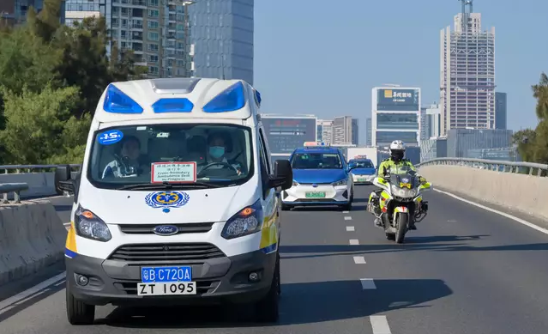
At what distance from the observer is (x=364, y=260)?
49.8ft

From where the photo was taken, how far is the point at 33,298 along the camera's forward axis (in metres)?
11.4

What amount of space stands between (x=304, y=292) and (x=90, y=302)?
3188 mm

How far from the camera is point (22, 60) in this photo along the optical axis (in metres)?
75.1

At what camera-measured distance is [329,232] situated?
20.8 meters

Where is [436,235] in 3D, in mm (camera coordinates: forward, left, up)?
(19985, -2877, -1211)

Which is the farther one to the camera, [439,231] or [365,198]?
[365,198]

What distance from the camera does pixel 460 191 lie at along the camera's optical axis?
136 ft

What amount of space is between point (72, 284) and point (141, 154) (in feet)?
4.56

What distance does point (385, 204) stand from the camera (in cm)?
1780

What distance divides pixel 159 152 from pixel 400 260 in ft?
19.9

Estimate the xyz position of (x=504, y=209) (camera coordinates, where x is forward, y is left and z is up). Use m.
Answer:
(28.86, -5.88, -1.07)

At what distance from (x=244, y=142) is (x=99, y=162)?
4.22ft

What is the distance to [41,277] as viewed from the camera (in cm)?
1313

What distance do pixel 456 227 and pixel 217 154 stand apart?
1290 cm

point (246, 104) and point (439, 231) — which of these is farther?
point (439, 231)

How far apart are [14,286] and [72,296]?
3.01 metres

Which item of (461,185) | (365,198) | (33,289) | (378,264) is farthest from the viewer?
(461,185)

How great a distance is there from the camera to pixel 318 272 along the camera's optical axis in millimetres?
13633

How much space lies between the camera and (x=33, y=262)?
13241 millimetres

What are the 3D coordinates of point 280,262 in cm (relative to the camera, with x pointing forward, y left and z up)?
(1498, -9, -126)

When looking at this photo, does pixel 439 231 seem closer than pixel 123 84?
No

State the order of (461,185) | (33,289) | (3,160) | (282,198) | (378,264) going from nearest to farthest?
(33,289), (378,264), (282,198), (461,185), (3,160)
